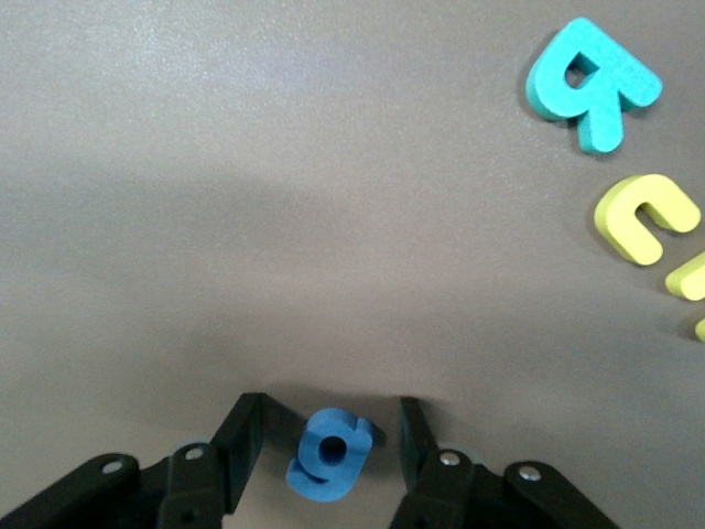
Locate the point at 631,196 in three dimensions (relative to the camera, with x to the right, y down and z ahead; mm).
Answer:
(84, -22, 129)

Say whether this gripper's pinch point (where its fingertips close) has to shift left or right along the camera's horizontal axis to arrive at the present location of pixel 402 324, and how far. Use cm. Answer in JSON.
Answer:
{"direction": "right", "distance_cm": 2.6}

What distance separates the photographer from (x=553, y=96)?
0.125m

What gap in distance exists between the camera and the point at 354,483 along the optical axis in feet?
0.490

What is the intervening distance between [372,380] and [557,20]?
0.422 feet

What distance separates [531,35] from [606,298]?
87 millimetres

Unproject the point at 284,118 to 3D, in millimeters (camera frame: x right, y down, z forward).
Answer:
(-23, -48, 135)

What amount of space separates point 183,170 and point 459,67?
0.307 ft

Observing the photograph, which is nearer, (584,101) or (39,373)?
(584,101)

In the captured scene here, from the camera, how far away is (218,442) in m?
0.124

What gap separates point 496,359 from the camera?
146mm

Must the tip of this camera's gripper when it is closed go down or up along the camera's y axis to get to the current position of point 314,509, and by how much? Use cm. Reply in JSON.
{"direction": "down", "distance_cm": 2.9}

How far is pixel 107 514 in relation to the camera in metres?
0.099

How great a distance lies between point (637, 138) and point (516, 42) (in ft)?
0.159

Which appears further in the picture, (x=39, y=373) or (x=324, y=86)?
(x=39, y=373)

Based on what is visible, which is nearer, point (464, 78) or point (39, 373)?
point (464, 78)

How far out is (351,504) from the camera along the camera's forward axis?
0.159m

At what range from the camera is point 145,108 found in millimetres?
136

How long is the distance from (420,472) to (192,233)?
10.2 centimetres

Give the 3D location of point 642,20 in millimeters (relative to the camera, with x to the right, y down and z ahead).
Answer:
(86, -74, 127)

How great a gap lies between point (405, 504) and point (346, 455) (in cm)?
6.1

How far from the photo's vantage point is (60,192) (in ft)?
0.466

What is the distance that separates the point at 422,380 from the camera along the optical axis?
149 mm

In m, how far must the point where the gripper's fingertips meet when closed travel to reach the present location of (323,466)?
0.017

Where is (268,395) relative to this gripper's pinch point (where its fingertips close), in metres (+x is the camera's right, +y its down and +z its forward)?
(-0.021, -0.017, -0.012)
